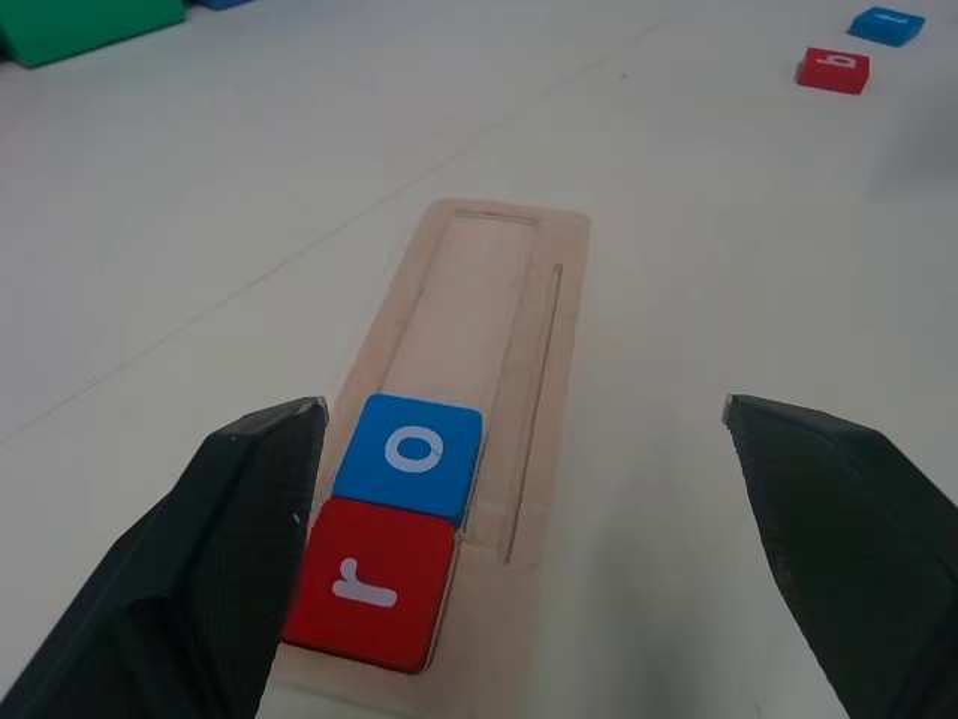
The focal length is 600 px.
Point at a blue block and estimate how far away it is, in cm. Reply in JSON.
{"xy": [410, 457], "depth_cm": 13.8}
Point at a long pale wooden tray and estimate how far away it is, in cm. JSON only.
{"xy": [473, 328], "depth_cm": 18.7}
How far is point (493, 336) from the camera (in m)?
0.184
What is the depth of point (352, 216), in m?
0.231
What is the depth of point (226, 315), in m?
0.195
